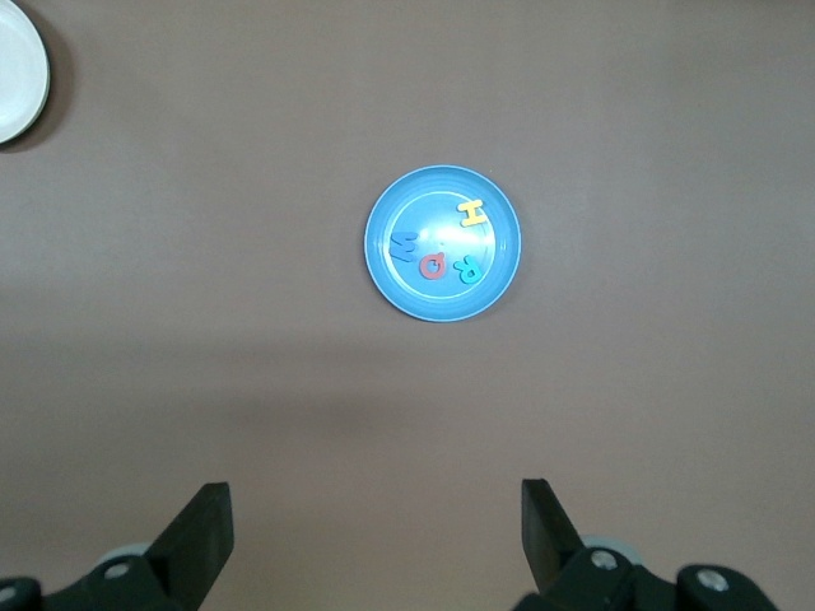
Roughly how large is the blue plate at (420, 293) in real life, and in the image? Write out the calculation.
Physical size ≈ 20.0 cm
Edges: (363, 244), (521, 244)
Size in the image = 521 - 363 = 158 px
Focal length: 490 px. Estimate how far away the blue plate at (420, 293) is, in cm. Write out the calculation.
Depth = focal length × physical size / size in the image = 490 × 20.0 / 158 = 62.0 cm
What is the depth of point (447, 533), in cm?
66.9
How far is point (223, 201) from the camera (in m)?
0.649
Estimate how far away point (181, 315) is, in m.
0.660
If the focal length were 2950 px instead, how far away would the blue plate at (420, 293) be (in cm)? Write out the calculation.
Depth = focal length × physical size / size in the image = 2950 × 20.0 / 158 = 373.4 cm
